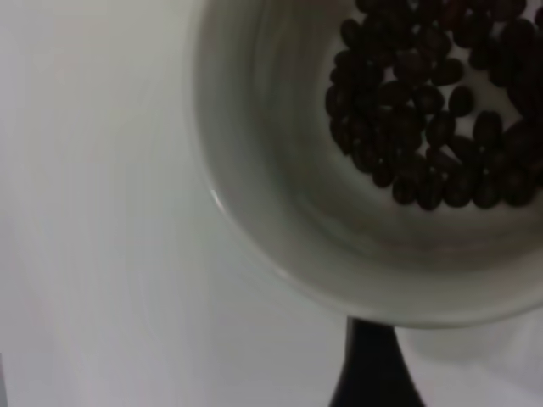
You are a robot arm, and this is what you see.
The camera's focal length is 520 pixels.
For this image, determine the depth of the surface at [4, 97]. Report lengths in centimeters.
That's 28.9 cm.
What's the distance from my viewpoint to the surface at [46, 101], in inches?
It's 10.8 in away.
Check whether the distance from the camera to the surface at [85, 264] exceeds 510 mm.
No
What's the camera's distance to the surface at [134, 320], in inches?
11.1 in or so.
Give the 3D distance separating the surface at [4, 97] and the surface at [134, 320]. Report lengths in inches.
roughly 5.6 in
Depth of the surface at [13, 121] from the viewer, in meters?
0.290 m from the camera.
